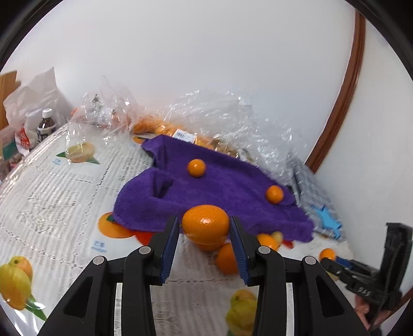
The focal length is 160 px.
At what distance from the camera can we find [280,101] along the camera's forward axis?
0.505 m

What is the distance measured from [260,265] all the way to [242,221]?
0.449 feet

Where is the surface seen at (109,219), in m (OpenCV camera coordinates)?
(-0.110, 0.047, 0.157)

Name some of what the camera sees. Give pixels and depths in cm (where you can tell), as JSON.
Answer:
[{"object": "bottle", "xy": [46, 126]}, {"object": "purple towel", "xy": [206, 191], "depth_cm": 28.4}, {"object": "fruit-print lace cover", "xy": [56, 181]}]

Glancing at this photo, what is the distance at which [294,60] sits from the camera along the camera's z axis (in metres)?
0.409

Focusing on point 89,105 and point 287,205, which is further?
point 287,205

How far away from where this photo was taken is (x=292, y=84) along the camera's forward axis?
18.43 inches

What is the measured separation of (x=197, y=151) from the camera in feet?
1.177

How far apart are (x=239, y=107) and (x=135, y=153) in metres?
0.366

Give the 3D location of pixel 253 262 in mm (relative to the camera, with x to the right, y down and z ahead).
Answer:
(25, 42, 70)

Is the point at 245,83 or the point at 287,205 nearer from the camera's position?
the point at 287,205

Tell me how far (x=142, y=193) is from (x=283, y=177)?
390 mm

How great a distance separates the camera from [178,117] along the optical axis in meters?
0.413

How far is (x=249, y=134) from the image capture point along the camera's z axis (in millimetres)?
449

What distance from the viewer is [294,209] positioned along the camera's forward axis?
1.085ft

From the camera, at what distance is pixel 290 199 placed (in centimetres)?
34.9

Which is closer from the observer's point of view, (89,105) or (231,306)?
(231,306)

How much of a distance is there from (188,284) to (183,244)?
5.3cm
